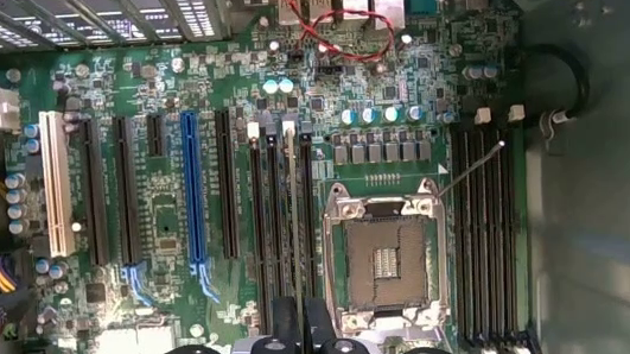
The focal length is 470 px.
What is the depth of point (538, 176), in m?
0.285
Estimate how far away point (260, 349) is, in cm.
11.1
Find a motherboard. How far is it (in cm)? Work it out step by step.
Position in the image: (193, 183)
Opposite edges: (12, 218), (524, 185)
Size in the image = √((524 - 12)² + (218 - 185)²) = 513 px
Real size ≈ 32.0 cm
Depth = focal length × real size / size in the image = 470 × 32.0 / 513 = 29.3 cm
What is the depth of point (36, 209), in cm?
28.8
